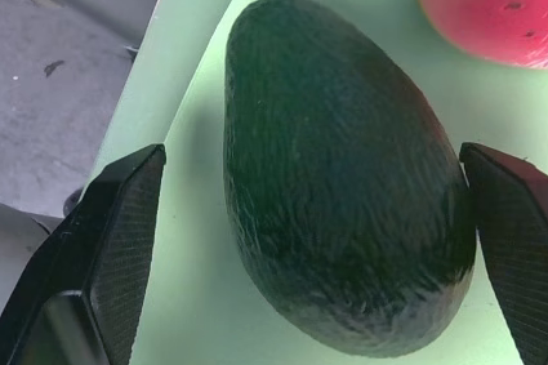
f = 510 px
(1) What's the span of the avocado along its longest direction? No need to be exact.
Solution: I'd say 0.08 metres.
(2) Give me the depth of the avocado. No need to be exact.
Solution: The camera is 0.10 metres from the avocado.
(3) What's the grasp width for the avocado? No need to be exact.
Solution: Around 0.05 metres across.
